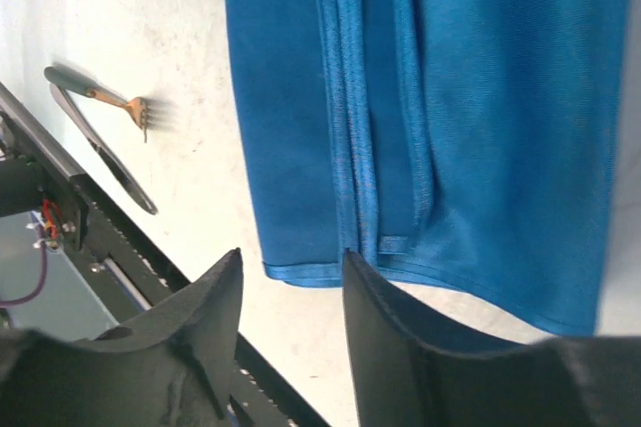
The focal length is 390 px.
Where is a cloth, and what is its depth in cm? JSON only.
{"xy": [427, 107], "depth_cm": 16.3}
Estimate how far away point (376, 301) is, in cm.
9.4
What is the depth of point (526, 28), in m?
0.132
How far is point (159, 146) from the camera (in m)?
0.304
